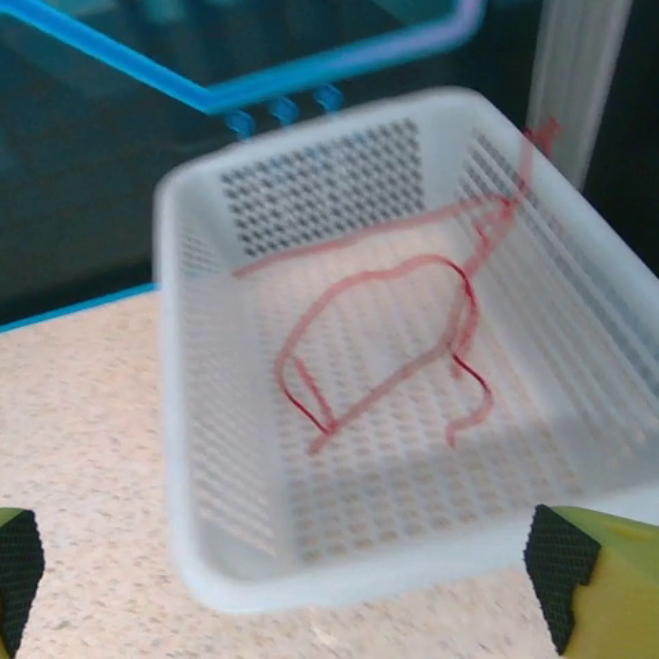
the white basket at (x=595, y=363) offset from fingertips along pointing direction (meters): 0.203
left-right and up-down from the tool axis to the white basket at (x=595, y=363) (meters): right: 0.183 and down: 0.079
